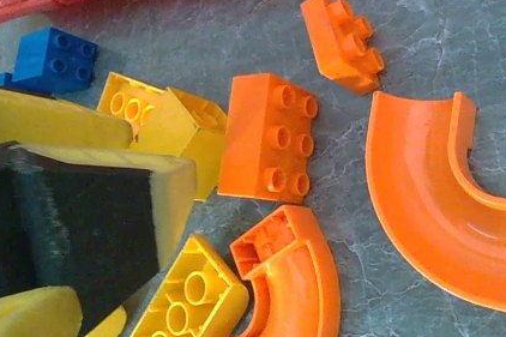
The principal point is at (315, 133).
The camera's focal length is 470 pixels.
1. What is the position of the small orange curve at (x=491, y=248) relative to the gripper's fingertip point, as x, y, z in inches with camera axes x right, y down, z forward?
(2.1, 0.0, 1.9)
